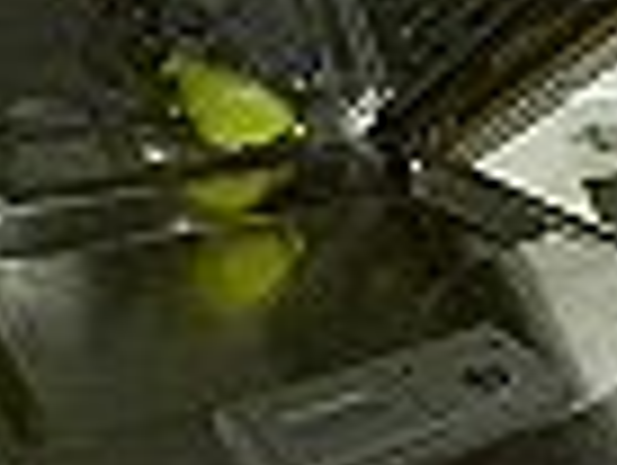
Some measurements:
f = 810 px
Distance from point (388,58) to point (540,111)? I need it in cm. The vector from point (540,111) to point (388,58) has a length of 20.4 cm.
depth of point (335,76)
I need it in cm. Point (335,76) appears at a camera distance of 99.2 cm.
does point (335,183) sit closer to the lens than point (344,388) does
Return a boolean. False
